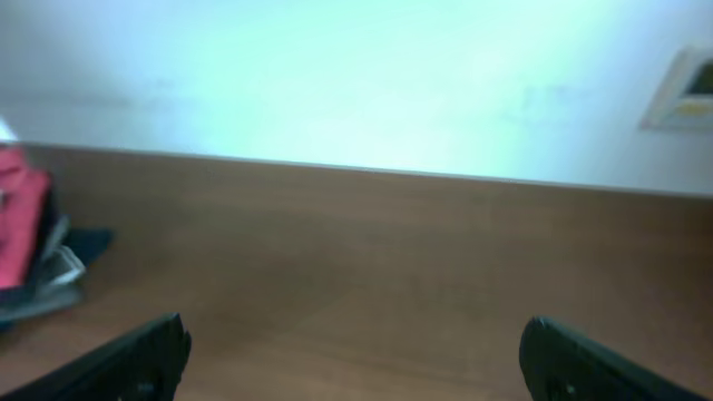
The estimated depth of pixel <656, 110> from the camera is fifty-seven centimetres.
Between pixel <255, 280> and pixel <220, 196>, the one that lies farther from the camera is pixel <220, 196>.
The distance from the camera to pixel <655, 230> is sixty centimetres.
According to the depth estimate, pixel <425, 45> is fifty-seven centimetres from the camera.
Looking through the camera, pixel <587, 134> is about sixty-two centimetres away.
